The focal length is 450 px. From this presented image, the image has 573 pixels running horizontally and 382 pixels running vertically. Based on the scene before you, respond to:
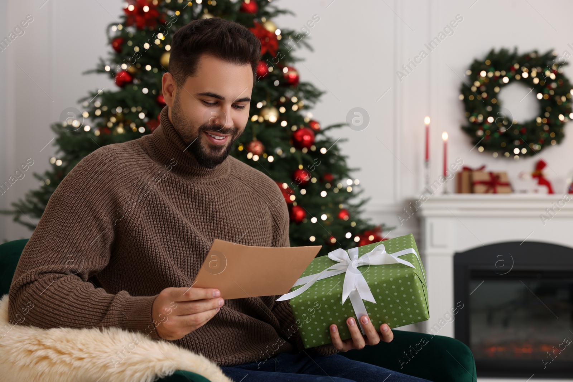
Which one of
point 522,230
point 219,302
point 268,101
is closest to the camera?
point 219,302

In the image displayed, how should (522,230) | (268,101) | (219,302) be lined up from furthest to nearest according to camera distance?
(522,230) → (268,101) → (219,302)

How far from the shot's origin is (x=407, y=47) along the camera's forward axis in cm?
312

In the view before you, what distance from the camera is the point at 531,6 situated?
3076 millimetres

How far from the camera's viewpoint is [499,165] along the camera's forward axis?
3.04m

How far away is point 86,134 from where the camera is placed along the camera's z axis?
219 cm

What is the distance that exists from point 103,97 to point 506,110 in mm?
2485

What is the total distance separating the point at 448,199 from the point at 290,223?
1.21 metres

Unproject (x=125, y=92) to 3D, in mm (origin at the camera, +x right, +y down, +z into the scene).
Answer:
(-749, -459, 2111)

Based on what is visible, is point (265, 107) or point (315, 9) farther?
point (315, 9)

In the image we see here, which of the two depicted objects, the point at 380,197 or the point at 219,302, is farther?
the point at 380,197

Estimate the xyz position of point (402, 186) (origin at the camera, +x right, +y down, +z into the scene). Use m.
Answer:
(0.80, -0.03, 3.11)

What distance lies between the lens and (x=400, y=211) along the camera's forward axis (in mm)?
3090

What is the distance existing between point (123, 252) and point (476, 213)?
7.84 ft

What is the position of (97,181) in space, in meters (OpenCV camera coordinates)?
(-0.42, -0.02, 1.02)

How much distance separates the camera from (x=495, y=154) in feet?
9.89

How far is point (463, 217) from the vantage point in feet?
9.43

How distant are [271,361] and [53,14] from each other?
2.93 m

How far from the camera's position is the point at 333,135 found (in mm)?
3045

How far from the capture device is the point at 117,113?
2.20m

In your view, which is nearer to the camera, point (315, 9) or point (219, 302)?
point (219, 302)

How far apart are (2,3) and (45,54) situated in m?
0.42

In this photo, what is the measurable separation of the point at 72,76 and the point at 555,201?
10.5 ft
